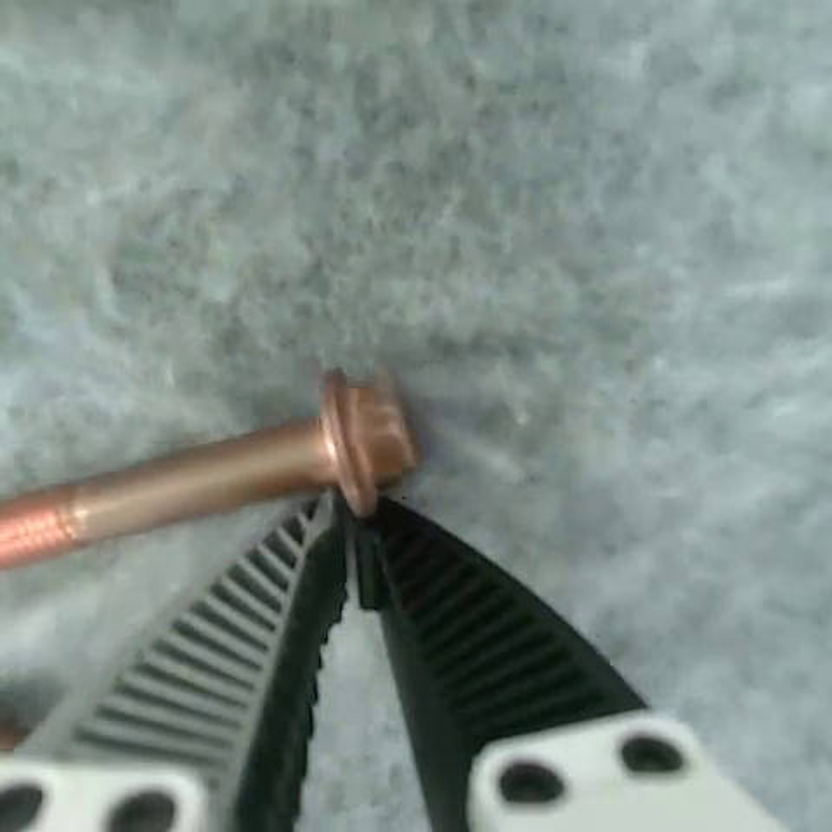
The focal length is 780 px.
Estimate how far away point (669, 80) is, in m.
0.109
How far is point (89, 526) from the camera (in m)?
0.116
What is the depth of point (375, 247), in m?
0.113
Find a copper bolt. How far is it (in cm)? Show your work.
Location: (357, 446)
Edge pixels: (2, 569), (406, 422)
Apparent size = sqrt((406 - 2)^2 + (569 - 422)^2) = 430 px
Real size ≈ 6.6 cm
Distance from the camera = focal length * real size / apparent size = 780 * 6.6 / 430 = 12.0 cm
